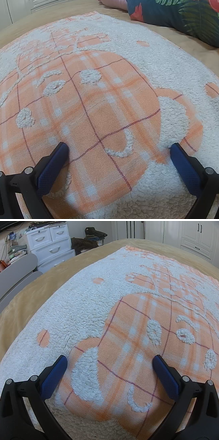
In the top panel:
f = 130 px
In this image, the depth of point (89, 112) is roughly 0.112 meters.
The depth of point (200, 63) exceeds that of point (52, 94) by 0.021 meters.
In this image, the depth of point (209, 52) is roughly 0.187 meters.
